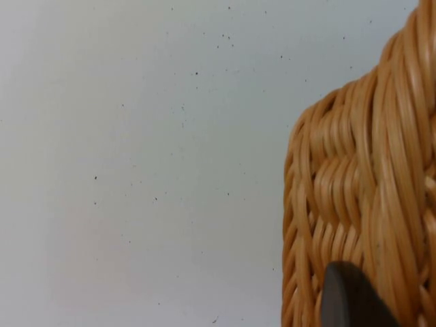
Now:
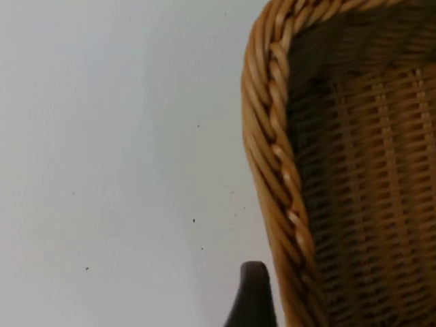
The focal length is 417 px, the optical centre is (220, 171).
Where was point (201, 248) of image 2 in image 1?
[91, 203]
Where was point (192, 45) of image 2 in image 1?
[136, 44]
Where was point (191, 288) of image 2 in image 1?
[71, 233]
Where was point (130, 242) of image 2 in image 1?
[31, 177]
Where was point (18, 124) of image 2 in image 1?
out of view
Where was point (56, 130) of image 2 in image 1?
[2, 65]
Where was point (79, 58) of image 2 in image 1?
[42, 19]
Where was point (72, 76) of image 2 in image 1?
[32, 30]
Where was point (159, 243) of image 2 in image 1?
[56, 186]
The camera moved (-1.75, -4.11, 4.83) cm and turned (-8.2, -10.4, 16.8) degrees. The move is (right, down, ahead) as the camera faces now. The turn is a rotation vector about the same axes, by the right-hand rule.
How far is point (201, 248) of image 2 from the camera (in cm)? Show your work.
Same point in image 1: (91, 203)
Lens distortion: small
With the camera's turn undone = (91, 203) rotated by (8.2, 10.4, -16.8) degrees = (175, 167)
Parallax in y = 167 - 248 = -81 px
Pixels from centre = 167 - 171 = -4 px
Depth = (focal length × move down - pixels from centre × move ahead) / parallax = (417 × (-4.11) - (-4) × 4.83) / (-81) = (-1713.87 - (-19.32)) / (-81) = -1694.55 / (-81) = 20.9 cm
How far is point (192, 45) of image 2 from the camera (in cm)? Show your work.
Same point in image 1: (136, 44)
Lens distortion: small
With the camera's turn undone = (136, 44) rotated by (8.2, 10.4, -16.8) degrees = (167, 1)
Parallax in y = 1 - 45 = -44 px
Pixels from centre = 1 - 171 = -170 px
Depth = (focal length × move down - pixels from centre × move ahead) / parallax = (417 × (-4.11) - (-170) × 4.83) / (-44) = (-1713.87 - (-821.1)) / (-44) = -892.77 / (-44) = 20.3 cm
